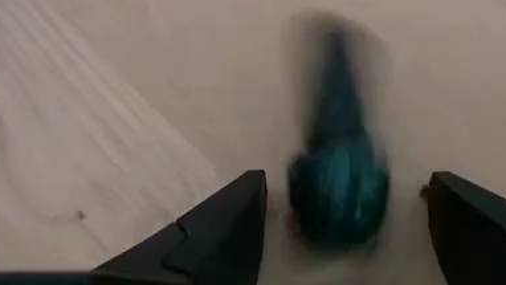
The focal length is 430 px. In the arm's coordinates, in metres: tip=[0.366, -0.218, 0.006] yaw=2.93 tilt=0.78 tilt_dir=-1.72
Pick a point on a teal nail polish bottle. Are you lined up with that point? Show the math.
Teal nail polish bottle: at (338, 190)
Where the gripper would land if lowered vertically: (344, 185)
Error right in the picture ≈ -0.002 m
Error up in the picture ≈ -0.001 m
Picture right, in the arm's axes = (cos(yaw), sin(yaw)) = (cos(2.93), sin(2.93)) = (-0.978, 0.210)
Picture up, in the arm's axes = (-sin(yaw), cos(yaw)) = (-0.210, -0.978)
Move = error right * picture right + error up * picture up = -0.002 * (-0.978, 0.210) + (-0.001) * (-0.210, -0.978) = (0.002, 0.001) m
Goal = tip + move = (0.366, -0.218) + (0.002, 0.001) = (0.368, -0.217) m
Distance to move = sqrt(0.002^2 + 0.001^2) = 0.002 m
Lined up (within 0.02 m)? 0.002 < 0.02, so yes
